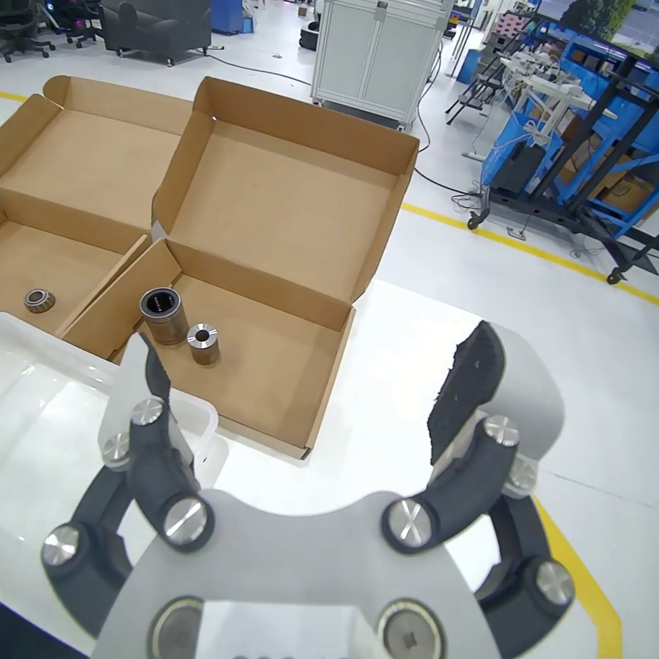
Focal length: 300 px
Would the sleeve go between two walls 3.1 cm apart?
no
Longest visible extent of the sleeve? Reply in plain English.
The estimate for the length of the sleeve is 8.4 cm.
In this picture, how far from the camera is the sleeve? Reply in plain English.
From the lens, the sleeve is about 37.6 cm away.
